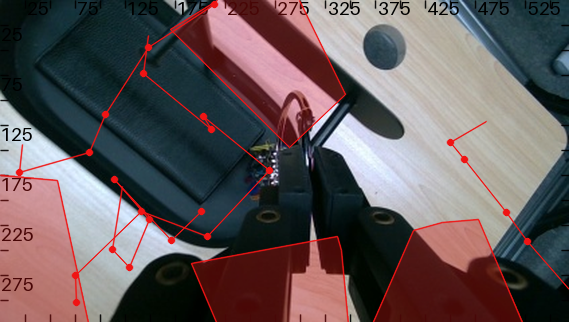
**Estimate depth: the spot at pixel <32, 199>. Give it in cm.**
26.7 centimetres.

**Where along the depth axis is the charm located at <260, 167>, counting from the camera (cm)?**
29.4 centimetres.

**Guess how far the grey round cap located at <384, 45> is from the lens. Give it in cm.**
31.8 centimetres.

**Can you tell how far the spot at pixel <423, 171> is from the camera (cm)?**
32.6 centimetres.

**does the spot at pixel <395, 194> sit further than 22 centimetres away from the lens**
Yes.

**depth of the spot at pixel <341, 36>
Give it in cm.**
31.1 centimetres.

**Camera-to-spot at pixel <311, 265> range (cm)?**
30.7 centimetres.

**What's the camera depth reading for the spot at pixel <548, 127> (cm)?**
35.1 centimetres.

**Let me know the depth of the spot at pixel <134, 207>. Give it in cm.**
28.0 centimetres.

